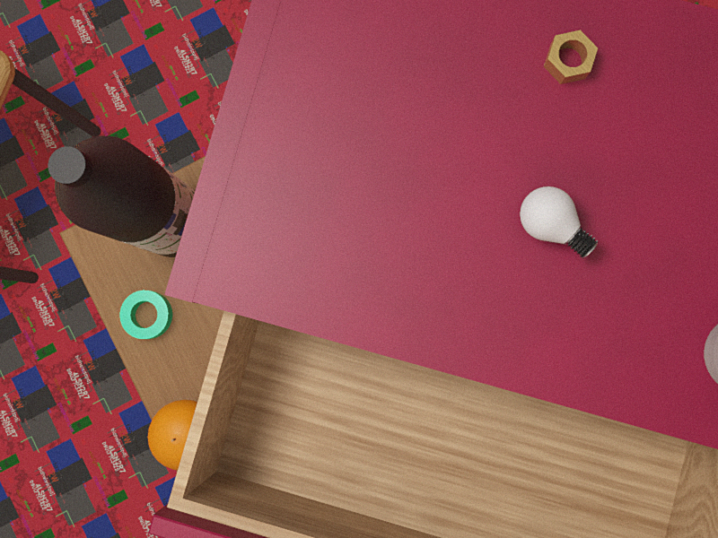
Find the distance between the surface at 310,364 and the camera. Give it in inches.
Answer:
23.7
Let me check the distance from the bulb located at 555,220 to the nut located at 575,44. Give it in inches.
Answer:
4.4
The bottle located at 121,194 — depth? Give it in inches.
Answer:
26.3
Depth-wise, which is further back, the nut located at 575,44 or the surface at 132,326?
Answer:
surface at 132,326
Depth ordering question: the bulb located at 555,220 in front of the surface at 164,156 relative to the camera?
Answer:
Yes
